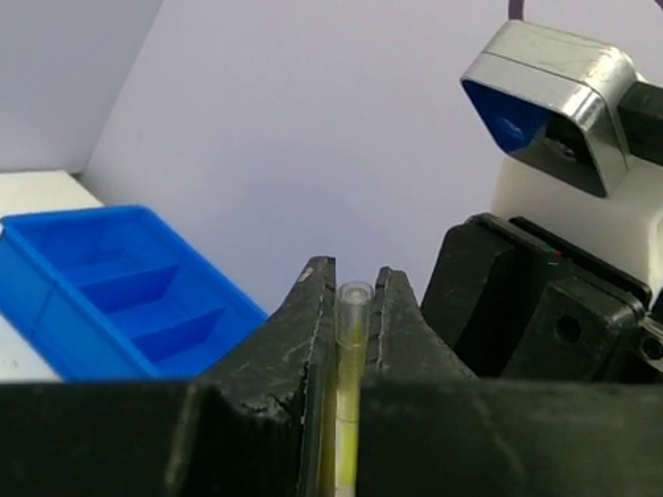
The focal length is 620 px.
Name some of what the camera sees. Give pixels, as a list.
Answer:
- yellow core [350, 382]

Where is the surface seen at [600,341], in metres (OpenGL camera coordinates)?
(0.066, -0.023, -0.149)

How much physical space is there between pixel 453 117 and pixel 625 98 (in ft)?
1.966

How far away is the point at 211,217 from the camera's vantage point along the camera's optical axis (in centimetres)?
89.4

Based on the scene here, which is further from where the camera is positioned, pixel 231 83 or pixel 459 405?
pixel 231 83

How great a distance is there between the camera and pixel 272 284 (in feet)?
2.854

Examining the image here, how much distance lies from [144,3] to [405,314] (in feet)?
2.789

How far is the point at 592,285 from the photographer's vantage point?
0.158 m

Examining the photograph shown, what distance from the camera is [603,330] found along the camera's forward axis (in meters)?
0.148

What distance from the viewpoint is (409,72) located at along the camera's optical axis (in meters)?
0.739

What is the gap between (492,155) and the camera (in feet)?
2.343

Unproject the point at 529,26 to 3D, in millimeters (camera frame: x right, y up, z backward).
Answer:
(53, 59, -158)

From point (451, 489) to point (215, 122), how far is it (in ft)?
2.856

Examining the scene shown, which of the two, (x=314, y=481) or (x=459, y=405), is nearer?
(x=459, y=405)

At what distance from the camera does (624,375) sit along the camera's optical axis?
0.533 feet

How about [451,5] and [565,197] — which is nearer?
[565,197]

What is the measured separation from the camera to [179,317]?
2.545 feet

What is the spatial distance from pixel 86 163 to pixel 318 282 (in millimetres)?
928
